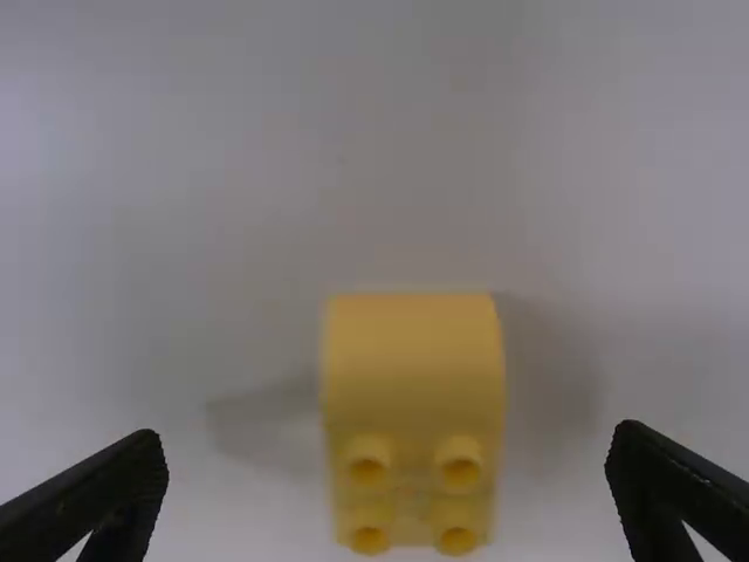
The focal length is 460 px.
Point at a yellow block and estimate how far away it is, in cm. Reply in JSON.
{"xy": [412, 398], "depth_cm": 7.6}
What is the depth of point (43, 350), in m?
0.101
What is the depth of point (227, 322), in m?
0.097
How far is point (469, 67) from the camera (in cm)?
7.7
